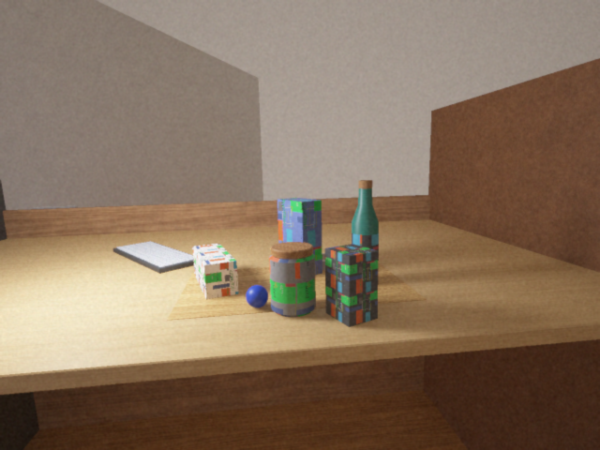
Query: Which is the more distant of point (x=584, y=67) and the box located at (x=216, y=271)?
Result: point (x=584, y=67)
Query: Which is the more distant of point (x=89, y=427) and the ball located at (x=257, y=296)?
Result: point (x=89, y=427)
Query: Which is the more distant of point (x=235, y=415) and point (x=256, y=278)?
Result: point (x=235, y=415)
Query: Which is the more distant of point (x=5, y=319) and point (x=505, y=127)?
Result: point (x=505, y=127)
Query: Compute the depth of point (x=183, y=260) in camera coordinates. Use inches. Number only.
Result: 38.4
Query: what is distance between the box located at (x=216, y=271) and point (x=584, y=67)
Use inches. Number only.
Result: 38.9
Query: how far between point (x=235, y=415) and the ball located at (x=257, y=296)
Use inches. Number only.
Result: 50.0
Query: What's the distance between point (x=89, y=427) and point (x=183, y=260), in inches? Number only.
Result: 47.4
